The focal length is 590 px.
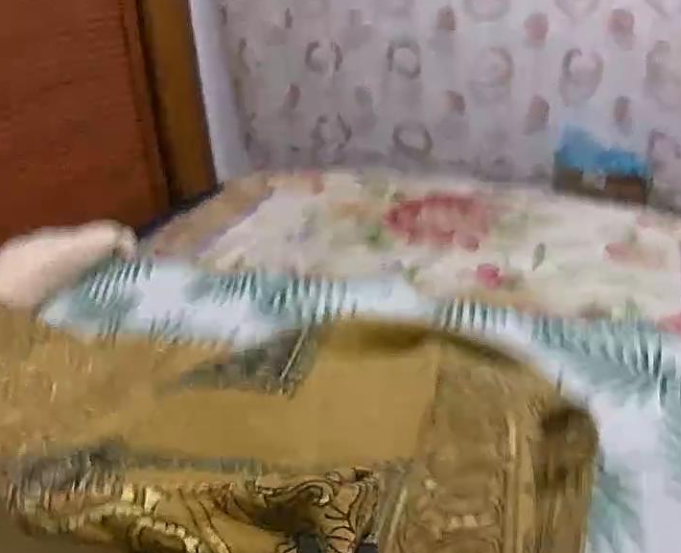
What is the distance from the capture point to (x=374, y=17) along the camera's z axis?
81.95 inches

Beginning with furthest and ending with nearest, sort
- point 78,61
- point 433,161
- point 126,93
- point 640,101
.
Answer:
point 433,161 > point 640,101 > point 126,93 > point 78,61

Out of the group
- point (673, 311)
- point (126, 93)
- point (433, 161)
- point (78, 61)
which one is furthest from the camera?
point (433, 161)

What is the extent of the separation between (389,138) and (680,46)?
115.2 centimetres

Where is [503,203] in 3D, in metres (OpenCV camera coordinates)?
(0.394, -0.188, 1.414)

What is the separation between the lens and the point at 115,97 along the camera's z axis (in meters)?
1.367

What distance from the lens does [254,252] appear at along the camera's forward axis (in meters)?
1.246

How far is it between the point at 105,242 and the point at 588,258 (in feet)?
3.015

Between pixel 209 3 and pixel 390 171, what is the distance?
104.3cm

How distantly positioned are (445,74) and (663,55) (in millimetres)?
790

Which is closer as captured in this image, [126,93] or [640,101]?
[126,93]

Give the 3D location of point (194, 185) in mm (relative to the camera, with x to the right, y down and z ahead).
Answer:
(-428, -281, 1717)

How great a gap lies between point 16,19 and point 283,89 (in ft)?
4.515

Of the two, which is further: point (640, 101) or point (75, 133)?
point (640, 101)

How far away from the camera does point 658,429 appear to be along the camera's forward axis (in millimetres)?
286

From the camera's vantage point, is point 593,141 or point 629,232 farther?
point 593,141

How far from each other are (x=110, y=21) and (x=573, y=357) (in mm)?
1385

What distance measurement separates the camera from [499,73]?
2.004m

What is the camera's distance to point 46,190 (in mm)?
1204

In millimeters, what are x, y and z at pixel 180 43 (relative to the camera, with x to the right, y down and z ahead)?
(-596, -922, 2111)

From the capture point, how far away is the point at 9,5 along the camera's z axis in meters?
1.025

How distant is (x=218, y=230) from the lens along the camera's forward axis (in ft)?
4.343

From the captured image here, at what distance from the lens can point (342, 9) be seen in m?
2.107
